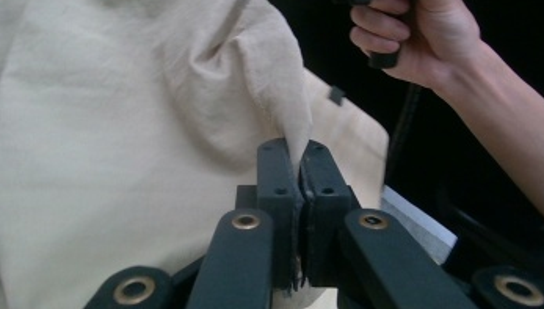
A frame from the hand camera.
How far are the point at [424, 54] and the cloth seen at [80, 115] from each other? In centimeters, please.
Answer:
26.5 cm
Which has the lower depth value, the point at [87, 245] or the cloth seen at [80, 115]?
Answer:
The point at [87, 245]
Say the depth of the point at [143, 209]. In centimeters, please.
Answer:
16.6 cm
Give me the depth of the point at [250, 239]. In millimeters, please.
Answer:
65 mm
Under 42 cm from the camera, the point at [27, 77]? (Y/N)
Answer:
Y
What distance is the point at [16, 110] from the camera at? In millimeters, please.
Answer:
167 mm
